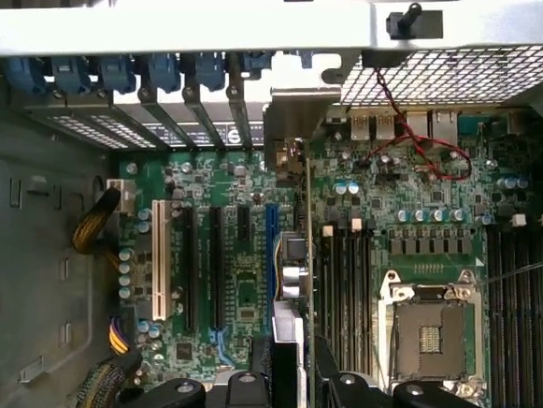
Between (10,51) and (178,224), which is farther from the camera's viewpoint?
(178,224)

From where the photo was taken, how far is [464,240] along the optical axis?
271mm

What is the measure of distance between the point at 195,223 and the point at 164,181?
0.127 ft

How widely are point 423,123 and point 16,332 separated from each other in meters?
0.267

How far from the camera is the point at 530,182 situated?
28.0 centimetres

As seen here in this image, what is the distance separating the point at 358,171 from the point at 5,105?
0.725 feet

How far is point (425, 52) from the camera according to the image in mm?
158

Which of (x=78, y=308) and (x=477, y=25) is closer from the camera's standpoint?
(x=477, y=25)

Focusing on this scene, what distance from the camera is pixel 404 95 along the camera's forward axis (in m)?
0.226

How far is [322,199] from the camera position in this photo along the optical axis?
0.913 feet

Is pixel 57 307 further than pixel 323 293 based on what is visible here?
No

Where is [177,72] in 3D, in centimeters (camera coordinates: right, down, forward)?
(-4.1, -5.7, 15.9)

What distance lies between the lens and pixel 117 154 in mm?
276

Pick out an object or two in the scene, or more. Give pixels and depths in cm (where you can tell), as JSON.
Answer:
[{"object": "grey side panel", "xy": [27, 261], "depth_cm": 18.0}, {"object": "gpu", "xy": [289, 267]}]

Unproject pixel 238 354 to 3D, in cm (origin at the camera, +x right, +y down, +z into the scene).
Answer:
(-2.4, 11.2, 27.1)

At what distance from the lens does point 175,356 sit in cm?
27.0

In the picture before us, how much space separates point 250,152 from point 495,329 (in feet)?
0.729

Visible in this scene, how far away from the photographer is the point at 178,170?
278mm
